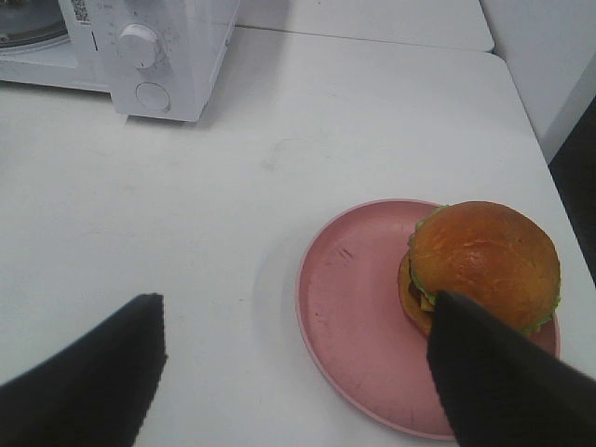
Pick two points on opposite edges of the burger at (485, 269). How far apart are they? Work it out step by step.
Actual size ≈ 11.8 cm
Opposite edges: (400, 268), (560, 270)
Size in the image = √((560 - 400)² + (270 - 268)²) = 160 px
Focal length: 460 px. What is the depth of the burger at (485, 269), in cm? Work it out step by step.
Distance = focal length · actual size / size in the image = 460 · 11.8 / 160 = 33.9 cm
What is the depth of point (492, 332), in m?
0.095
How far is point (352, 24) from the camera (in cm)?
71.6
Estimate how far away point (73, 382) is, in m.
0.076
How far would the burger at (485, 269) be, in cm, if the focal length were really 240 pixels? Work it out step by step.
Distance = focal length · actual size / size in the image = 240 · 11.8 / 160 = 17.7 cm
